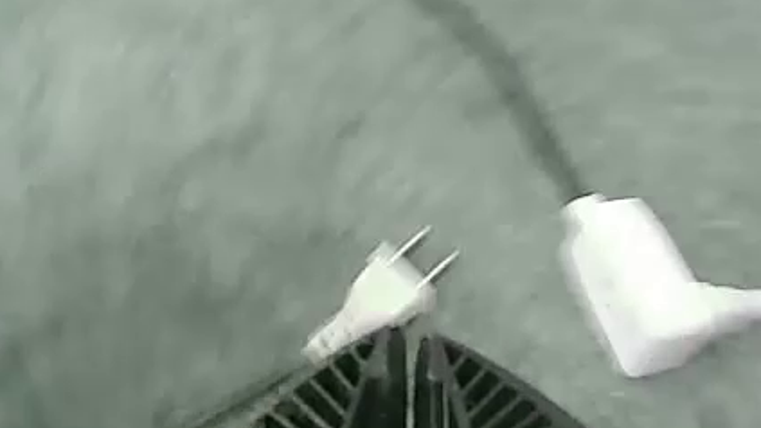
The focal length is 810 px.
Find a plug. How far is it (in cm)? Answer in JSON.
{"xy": [385, 290], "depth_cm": 24.6}
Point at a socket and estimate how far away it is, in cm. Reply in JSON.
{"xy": [641, 286], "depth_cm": 23.0}
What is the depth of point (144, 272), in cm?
24.0
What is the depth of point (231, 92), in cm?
28.0
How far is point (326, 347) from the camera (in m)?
0.234
